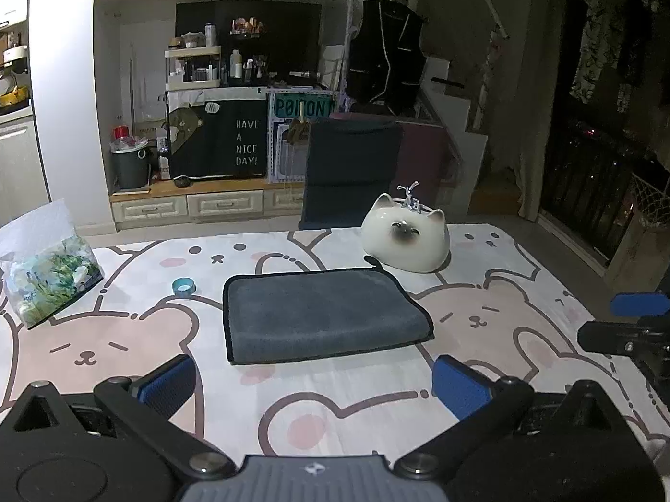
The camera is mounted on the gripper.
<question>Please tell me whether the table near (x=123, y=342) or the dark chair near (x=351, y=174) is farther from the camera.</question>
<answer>The dark chair.</answer>
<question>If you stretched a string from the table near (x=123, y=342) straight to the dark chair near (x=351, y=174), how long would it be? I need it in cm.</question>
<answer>111.6 cm.</answer>
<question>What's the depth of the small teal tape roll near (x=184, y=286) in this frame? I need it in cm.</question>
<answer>57.3 cm.</answer>
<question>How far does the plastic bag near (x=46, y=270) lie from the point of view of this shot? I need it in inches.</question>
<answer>18.6 in.</answer>
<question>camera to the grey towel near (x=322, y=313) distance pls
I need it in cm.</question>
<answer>54.2 cm.</answer>
